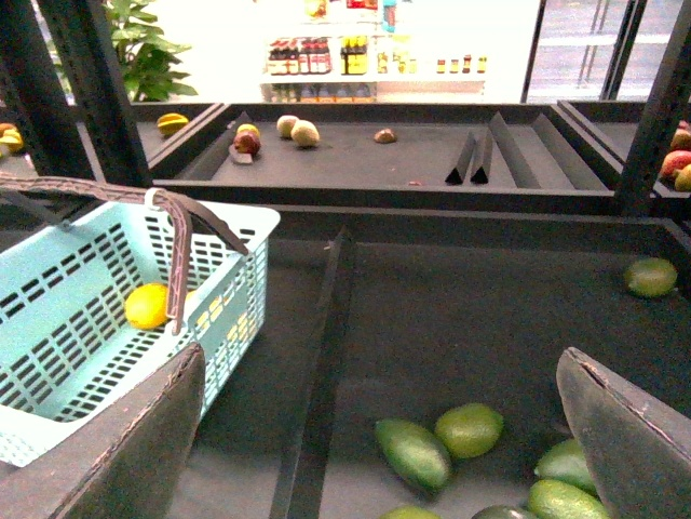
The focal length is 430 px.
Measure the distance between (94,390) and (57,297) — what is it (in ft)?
0.449

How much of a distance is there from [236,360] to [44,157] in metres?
0.651

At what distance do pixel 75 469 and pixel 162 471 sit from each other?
2.1 centimetres

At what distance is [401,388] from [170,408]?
1.831 feet

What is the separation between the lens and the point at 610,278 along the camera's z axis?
31.68 inches

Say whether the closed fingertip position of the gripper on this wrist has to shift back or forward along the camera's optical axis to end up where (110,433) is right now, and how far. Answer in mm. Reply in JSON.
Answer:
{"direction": "back", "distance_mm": 31}

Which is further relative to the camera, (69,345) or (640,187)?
(640,187)

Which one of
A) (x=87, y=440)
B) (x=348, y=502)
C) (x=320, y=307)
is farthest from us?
(x=320, y=307)

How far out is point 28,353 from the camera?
54.7 centimetres

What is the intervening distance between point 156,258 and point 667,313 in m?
0.864

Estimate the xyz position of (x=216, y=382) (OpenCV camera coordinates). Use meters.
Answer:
(-0.171, 0.155, 0.566)

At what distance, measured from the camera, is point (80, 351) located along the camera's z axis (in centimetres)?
62.6

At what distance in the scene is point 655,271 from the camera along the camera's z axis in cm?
73.7

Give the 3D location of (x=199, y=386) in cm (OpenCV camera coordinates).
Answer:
(-3.2, 2.7, 9.4)

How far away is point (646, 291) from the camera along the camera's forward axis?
0.742m

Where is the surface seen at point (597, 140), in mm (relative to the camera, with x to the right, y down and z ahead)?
(689, -341, 1166)

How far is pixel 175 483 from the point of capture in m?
0.086

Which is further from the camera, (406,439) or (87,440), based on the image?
(406,439)

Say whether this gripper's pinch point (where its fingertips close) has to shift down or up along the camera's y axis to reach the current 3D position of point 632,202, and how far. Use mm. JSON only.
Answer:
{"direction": "up", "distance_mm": 150}

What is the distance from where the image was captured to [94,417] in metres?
0.072

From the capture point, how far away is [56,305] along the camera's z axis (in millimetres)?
581

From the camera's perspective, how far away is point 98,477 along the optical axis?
0.063 m

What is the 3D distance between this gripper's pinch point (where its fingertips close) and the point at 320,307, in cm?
55.3

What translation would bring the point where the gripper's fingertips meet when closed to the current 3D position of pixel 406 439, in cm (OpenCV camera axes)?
(6.1, 17.7, 38.9)

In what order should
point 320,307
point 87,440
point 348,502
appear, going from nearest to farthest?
1. point 87,440
2. point 348,502
3. point 320,307

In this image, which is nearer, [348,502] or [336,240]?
[348,502]

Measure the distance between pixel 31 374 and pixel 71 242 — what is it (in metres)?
0.181
